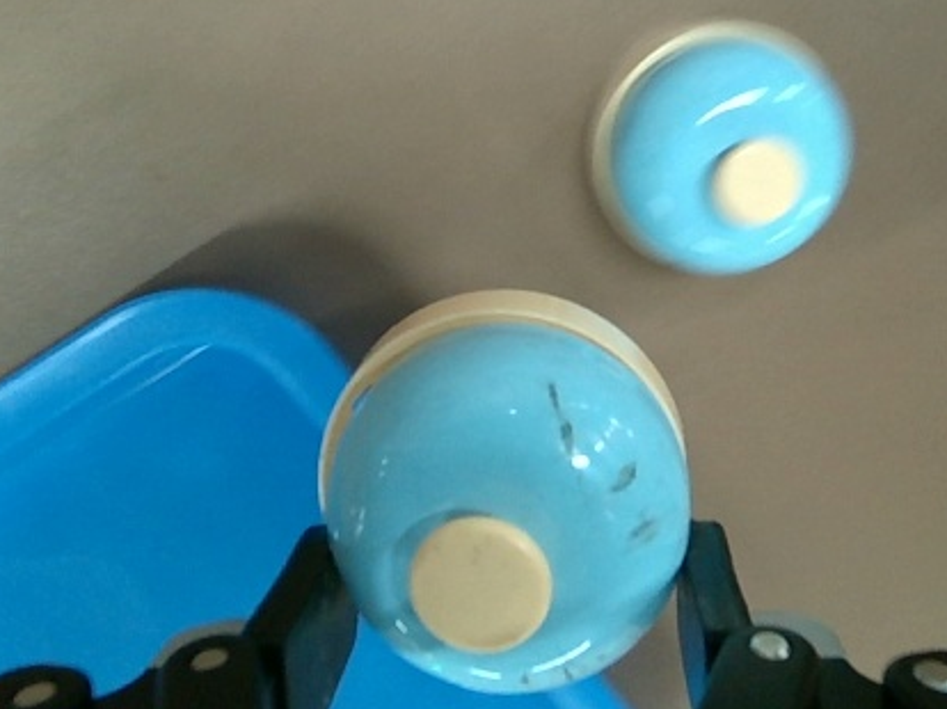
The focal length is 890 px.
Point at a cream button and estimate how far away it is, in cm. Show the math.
Location: (481, 584)
Edges: (410, 585), (552, 585)
Size in pixels = 552 - 410 = 142 px
Actual size: about 1.9 cm
Distance = focal length * actual size / size in pixels = 890 * 1.9 / 142 = 11.9 cm
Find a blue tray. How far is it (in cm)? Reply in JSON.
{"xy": [115, 504], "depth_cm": 24.5}
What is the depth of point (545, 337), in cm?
13.2
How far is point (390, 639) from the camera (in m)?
0.132
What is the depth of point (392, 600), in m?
0.126
